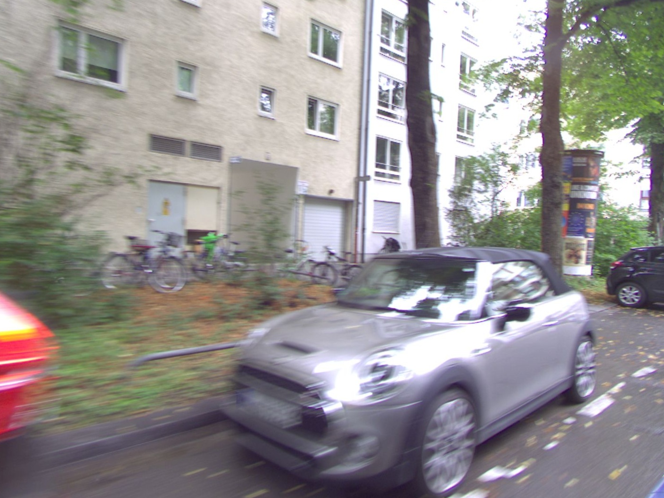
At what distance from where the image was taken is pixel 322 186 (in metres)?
18.1

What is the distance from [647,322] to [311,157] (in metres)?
11.9

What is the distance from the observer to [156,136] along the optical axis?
13405 mm

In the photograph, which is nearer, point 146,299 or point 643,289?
point 146,299

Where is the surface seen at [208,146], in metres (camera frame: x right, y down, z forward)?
(-3.95, -3.13, 14.63)

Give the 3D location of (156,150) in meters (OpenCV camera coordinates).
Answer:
(-5.17, -2.79, 13.41)

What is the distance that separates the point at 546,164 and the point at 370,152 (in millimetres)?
8417

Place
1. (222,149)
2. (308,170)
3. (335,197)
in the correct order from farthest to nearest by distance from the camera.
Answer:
(335,197)
(308,170)
(222,149)

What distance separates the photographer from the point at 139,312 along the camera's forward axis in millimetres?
6781

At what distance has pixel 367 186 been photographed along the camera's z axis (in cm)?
2000

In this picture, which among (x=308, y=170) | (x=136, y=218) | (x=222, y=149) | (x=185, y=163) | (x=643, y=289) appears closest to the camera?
(x=643, y=289)

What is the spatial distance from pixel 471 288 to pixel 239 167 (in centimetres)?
1468

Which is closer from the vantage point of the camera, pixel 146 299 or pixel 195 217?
pixel 146 299

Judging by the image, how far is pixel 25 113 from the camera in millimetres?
5850

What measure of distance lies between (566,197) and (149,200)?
11.6 m

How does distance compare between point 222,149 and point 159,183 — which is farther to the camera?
point 222,149

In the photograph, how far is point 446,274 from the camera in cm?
482

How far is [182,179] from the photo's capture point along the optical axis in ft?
45.9

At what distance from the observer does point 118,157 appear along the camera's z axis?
12.6m

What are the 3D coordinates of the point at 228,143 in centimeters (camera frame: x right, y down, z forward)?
(-341, -331, 1507)

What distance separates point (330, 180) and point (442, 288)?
13928 mm

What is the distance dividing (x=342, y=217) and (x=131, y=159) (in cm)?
921

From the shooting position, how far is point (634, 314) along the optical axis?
10.0m
